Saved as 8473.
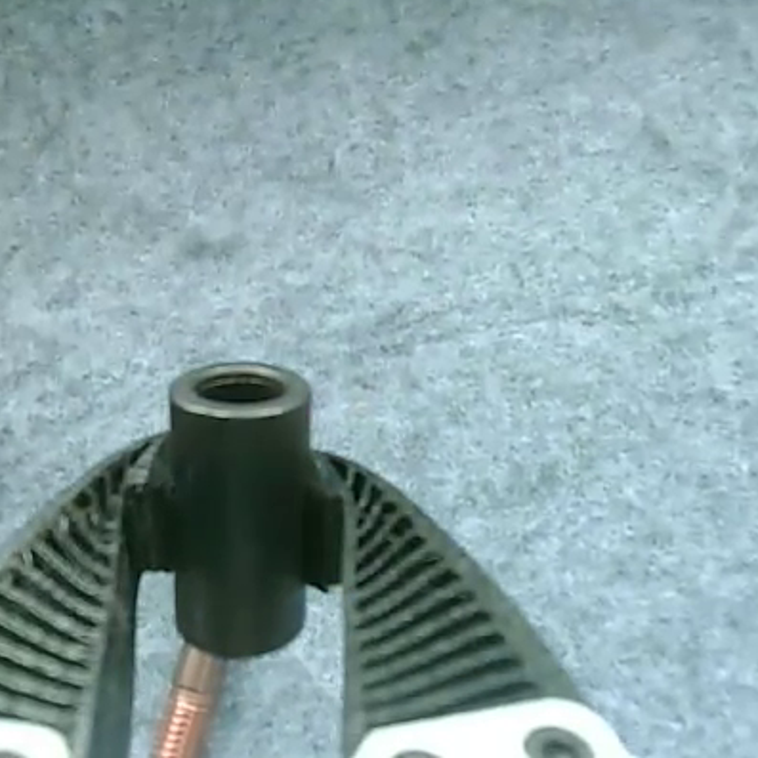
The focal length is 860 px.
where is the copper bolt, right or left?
left
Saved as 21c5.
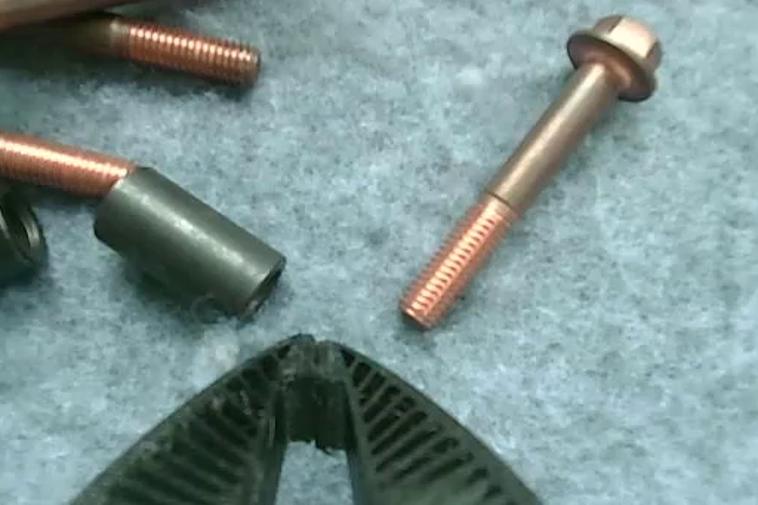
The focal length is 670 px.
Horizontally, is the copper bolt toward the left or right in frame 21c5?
left
